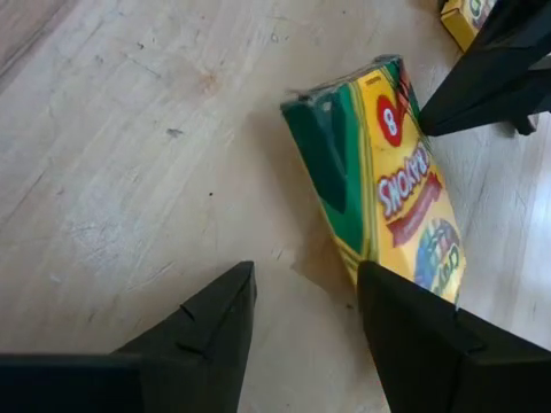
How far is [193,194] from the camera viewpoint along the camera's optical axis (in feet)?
0.31

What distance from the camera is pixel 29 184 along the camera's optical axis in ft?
0.24

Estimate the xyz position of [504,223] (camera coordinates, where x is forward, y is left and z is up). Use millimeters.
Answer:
(205, -127, -9)

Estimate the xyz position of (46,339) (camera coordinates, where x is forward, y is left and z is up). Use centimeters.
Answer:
(7.5, 4.7, -2.7)

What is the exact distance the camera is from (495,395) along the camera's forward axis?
52 mm

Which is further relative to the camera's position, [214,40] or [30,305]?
[214,40]

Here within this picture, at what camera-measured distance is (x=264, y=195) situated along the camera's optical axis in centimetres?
10.9

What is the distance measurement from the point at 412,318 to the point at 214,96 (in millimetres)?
73

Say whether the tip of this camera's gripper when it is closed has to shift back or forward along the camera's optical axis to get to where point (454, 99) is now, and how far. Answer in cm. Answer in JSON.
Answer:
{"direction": "forward", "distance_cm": 3.3}

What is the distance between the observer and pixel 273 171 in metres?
0.11

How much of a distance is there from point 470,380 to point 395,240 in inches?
2.75

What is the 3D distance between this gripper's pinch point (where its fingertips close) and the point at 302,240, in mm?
12

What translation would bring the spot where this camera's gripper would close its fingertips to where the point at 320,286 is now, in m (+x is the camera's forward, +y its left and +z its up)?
(0.012, -0.005, -0.006)

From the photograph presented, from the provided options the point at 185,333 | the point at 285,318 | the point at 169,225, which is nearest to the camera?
the point at 185,333

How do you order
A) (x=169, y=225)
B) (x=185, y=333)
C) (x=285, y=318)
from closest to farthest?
(x=185, y=333) < (x=169, y=225) < (x=285, y=318)

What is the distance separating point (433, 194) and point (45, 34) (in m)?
0.14

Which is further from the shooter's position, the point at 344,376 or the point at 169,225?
the point at 344,376

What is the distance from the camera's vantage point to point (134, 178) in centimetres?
8.7

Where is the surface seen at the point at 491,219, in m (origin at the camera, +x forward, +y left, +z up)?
(0.195, -0.114, -0.007)

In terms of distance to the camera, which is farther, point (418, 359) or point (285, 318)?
point (285, 318)

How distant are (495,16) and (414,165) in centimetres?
7.0

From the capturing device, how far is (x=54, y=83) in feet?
0.25

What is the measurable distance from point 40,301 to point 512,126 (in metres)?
0.24

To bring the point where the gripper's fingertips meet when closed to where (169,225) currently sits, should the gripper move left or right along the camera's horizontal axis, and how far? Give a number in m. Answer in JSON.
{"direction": "left", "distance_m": 0.036}

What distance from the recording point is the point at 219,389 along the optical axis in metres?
0.07

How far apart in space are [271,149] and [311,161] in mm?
13

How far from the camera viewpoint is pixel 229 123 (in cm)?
10.3
